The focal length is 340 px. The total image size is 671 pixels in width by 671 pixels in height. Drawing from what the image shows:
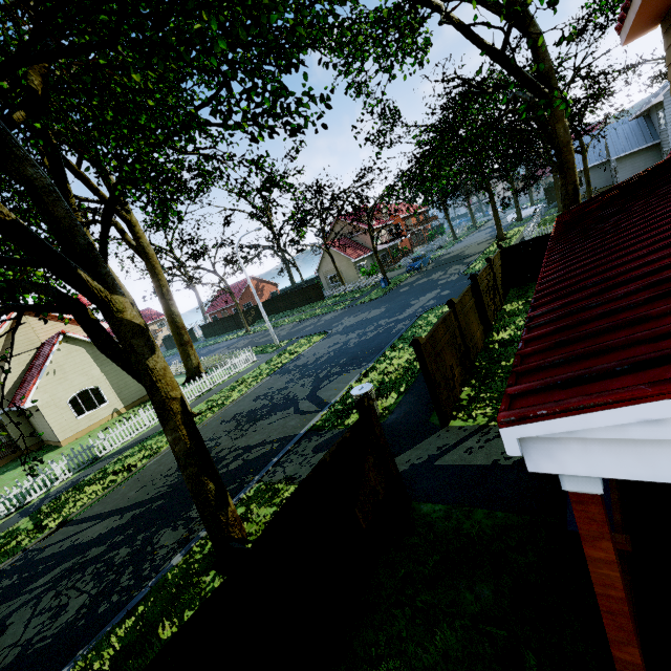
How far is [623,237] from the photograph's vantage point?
325cm

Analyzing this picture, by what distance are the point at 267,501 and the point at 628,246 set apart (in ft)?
26.2

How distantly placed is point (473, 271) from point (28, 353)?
107ft

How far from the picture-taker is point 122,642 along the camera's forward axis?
18.8 ft

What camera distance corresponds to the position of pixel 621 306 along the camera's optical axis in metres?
1.95

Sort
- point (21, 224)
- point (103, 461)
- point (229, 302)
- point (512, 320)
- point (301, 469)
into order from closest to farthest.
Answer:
point (21, 224), point (301, 469), point (512, 320), point (103, 461), point (229, 302)

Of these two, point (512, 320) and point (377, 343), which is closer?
point (512, 320)

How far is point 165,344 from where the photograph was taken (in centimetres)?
6450

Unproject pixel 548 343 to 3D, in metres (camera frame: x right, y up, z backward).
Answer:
(1.29, -0.05, -2.04)

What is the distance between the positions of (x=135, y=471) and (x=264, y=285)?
171 ft

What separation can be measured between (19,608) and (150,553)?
3.22m

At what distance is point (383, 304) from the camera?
26.0 meters

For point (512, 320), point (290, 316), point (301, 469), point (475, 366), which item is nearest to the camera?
point (301, 469)

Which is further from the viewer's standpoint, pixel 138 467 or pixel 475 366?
pixel 138 467

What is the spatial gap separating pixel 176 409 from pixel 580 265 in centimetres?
653

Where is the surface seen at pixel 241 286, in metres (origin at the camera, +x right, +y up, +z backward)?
(-16.75, 8.70, -59.88)

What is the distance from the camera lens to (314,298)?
43969mm

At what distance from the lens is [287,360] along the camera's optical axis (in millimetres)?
20422

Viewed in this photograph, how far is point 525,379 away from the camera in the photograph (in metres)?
1.86

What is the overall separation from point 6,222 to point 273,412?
10.2 metres

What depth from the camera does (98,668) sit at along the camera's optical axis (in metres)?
5.29

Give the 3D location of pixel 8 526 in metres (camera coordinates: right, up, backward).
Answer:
(-11.99, -7.03, -12.32)

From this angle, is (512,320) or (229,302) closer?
(512,320)
